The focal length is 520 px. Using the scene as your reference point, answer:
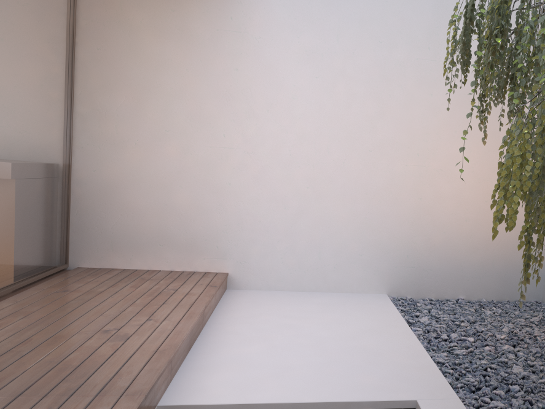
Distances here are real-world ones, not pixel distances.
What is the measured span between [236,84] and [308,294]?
1.75 metres

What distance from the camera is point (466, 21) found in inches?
88.3

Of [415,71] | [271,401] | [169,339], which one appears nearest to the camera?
[271,401]

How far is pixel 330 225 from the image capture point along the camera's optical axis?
433cm

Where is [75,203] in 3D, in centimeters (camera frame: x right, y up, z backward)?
(-139, -1, -441)

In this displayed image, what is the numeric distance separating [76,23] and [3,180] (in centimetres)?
141

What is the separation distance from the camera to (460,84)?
4202 millimetres

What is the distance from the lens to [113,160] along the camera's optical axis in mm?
4381

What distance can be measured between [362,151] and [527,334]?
6.51 feet

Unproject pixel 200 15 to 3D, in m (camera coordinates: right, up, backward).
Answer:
(-0.52, 1.41, -4.28)

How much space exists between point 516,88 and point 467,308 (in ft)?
7.51

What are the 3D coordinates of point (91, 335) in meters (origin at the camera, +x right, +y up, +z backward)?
(-0.82, -0.64, -2.79)

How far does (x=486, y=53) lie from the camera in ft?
6.84

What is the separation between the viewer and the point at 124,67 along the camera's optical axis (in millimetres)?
4329

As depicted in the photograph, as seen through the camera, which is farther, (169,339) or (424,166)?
(424,166)

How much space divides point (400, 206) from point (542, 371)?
196 centimetres

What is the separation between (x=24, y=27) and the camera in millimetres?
3663

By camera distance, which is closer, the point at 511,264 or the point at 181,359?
the point at 181,359

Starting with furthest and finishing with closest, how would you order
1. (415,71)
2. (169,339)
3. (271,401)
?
1. (415,71)
2. (169,339)
3. (271,401)

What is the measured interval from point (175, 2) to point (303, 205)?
5.77 feet

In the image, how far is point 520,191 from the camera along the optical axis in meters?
1.45

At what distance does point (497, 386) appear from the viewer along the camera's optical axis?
244 cm
